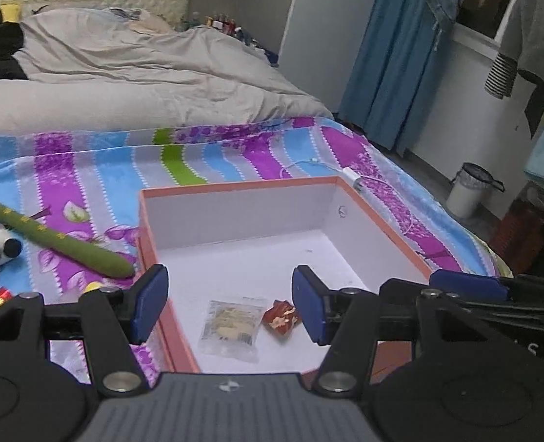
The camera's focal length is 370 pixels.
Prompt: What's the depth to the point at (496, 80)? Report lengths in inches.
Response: 53.0 in

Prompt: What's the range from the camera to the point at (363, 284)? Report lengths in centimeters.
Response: 58.9 cm

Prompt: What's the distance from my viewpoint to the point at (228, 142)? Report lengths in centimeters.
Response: 78.7 cm

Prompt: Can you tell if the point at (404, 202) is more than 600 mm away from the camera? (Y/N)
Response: Y

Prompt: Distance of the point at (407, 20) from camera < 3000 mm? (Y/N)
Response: Y

